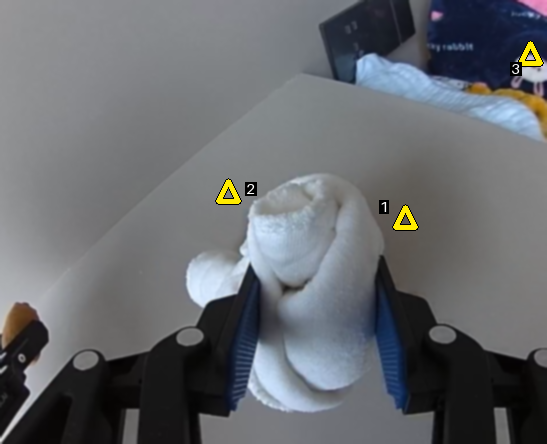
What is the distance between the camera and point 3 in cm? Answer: 28.2cm
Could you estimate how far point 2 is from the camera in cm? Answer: 27.7cm
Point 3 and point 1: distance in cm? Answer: 28.1cm
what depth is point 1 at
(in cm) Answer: 20.3cm
